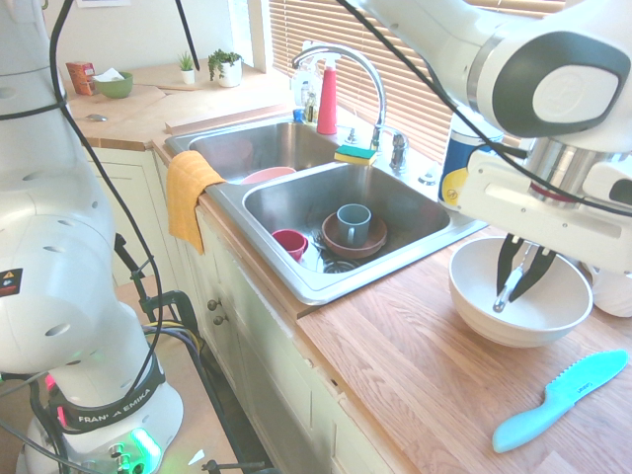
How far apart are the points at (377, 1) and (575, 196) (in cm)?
27.6
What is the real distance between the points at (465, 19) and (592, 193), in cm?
21.4
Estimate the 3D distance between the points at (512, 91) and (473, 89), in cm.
4.5
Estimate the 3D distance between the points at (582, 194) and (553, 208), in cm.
4.4
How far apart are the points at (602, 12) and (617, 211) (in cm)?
18.2
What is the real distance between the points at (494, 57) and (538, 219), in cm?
19.9
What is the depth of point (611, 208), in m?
0.379
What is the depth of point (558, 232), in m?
0.428
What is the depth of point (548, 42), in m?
0.298
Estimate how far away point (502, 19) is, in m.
0.358
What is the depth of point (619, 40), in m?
0.309
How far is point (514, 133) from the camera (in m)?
0.344
